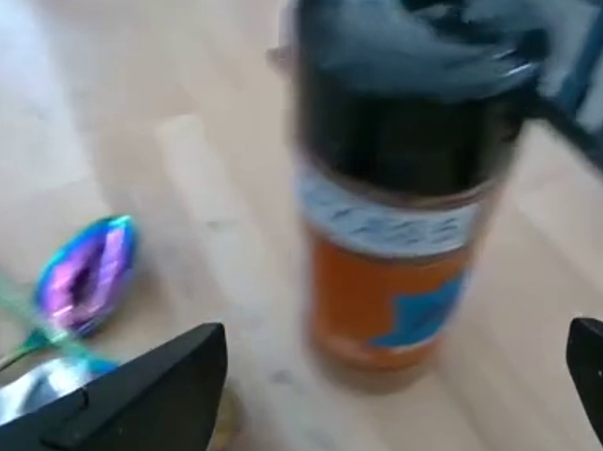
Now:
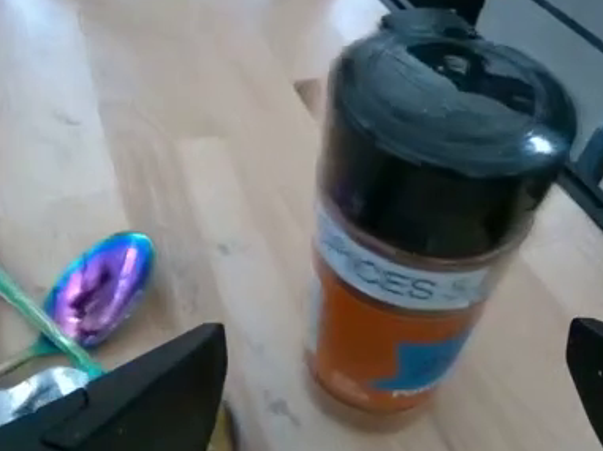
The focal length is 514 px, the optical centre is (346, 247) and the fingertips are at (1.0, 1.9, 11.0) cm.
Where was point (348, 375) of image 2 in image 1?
[347, 336]
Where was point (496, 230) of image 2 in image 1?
[478, 159]
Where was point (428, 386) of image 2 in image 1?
[429, 339]
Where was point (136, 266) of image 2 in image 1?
[123, 250]
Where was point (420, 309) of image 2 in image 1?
[411, 255]
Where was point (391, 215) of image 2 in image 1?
[369, 156]
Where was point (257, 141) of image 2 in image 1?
[233, 116]
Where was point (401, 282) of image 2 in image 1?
[388, 228]
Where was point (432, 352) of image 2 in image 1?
[429, 300]
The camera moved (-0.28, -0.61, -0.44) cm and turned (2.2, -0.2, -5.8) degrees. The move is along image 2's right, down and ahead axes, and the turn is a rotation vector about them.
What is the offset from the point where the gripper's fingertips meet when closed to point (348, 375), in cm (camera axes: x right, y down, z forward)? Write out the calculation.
Same point in image 1: (347, 336)
Lens distortion: small
Corrected for the turn = (347, 336) rotated by (-2.2, 0.2, 5.8) degrees = (339, 356)
Shift in y = 356 − 375 = -19 px
Pixels from centre = 356 − 247 = 109 px
Depth = (focal length × move down − pixels from centre × move ahead) / shift = (514 × (-0.61) − 109 × (-0.44)) / (-19) = (-313.54 − (-47.96)) / (-19) = -265.58 / (-19) = 14.0 cm
Right of the camera = (x − centre x) × depth / focal length = (348 − 346) × 14.0 / 514 = 0.1 cm
Down from the camera = (y − centre y) × depth / focal length = (375 − 247) × 14.0 / 514 = 3.5 cm
Offset = (right, down, depth) − fingertips = (0.1, 3.5, 14.0) − (1.0, 1.9, 11.0) = (-0.9, 1.6, 3.0) cm
If I closed now, would that point be between the fingertips? no
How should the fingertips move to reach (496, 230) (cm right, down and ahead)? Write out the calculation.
Same point in image 1: (478, 159)
Lens distortion: small
Corrected for the turn = (478, 159) rotated by (-2.2, 0.2, 5.8) degrees = (486, 193)
Shift in y = 193 − 230 = -37 px
Pixels from centre = 193 − 247 = -54 px
Depth = (focal length × move down − pixels from centre × move ahead) / shift = (514 × (-0.61) − (-54) × (-0.44)) / (-37) = (-313.54 − 23.76) / (-37) = -337.3 / (-37) = 9.1 cm
Right of the camera = (x − centre x) × depth / focal length = (496 − 346) × 9.1 / 514 = 2.7 cm
Down from the camera = (y − centre y) × depth / focal length = (230 − 247) × 9.1 / 514 = -0.3 cm
Offset = (right, down, depth) − fingertips = (2.7, -0.3, 9.1) − (1.0, 1.9, 11.0) = (1.7, -2.2, -1.9) cm
If I closed now, would that point be between the fingertips? no
